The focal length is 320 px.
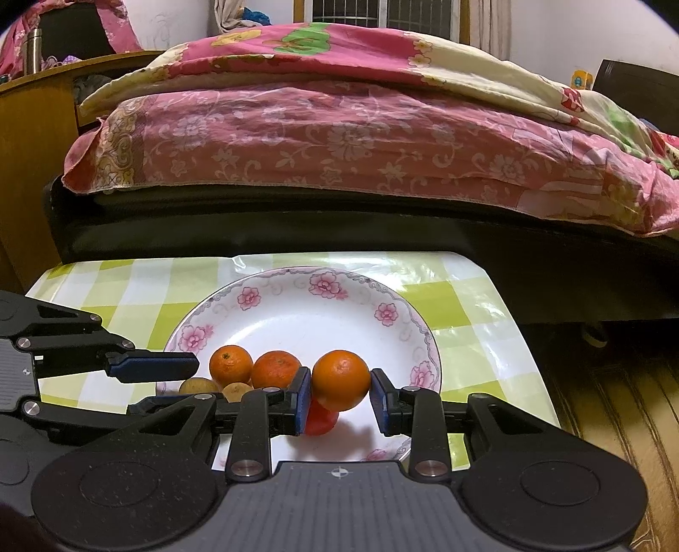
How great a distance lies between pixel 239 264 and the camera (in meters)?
0.292

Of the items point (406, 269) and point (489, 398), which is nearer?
point (489, 398)

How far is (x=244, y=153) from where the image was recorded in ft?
0.871

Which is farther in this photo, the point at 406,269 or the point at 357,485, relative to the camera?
the point at 406,269

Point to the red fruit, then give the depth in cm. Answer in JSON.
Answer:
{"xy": [321, 421], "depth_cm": 16.2}

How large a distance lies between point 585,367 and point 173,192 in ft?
2.627

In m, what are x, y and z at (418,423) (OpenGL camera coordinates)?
(0.020, -0.033, -0.077)

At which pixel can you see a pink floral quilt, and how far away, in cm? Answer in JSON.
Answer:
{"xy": [340, 140], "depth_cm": 26.3}

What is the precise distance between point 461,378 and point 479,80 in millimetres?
321

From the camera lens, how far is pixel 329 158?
0.893ft

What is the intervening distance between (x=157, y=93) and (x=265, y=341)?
32.1 cm

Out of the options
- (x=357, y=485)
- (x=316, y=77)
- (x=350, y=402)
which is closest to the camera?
(x=357, y=485)

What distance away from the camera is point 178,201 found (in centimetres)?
30.0

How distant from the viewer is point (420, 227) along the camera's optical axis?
0.304 m

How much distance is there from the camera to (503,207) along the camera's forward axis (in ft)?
0.930

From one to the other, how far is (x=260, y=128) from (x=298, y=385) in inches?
9.72

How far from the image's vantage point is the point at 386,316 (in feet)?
0.753

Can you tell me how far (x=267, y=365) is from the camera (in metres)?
0.181

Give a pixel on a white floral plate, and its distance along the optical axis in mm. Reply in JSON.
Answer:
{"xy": [297, 314], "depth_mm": 248}

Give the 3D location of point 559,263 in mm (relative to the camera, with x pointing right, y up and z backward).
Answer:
(272, 45, -324)
